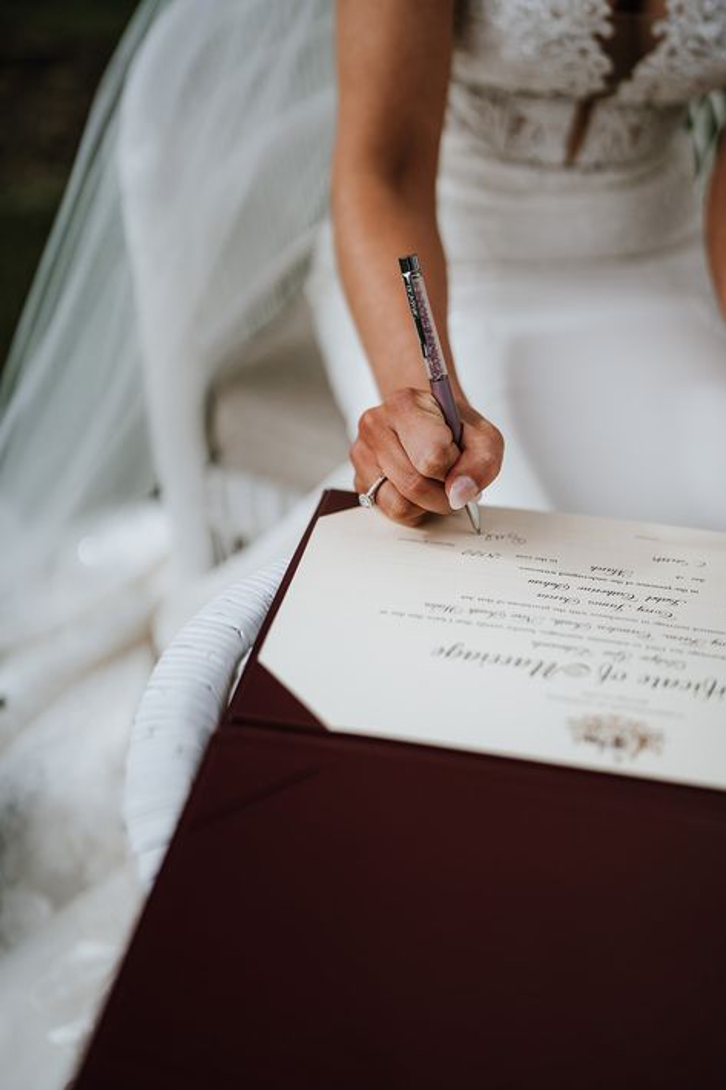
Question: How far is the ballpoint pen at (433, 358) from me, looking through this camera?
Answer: Approximately 62.0 cm.

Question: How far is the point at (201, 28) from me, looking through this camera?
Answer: Approximately 91.7 cm.

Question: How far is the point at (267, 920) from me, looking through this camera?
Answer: Approximately 47.4 cm.

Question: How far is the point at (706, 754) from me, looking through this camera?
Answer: Approximately 52.2 cm.

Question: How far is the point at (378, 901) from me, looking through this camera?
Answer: Approximately 47.8 cm.

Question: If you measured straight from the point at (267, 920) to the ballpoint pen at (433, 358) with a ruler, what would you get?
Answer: I'd say 26.1 cm.

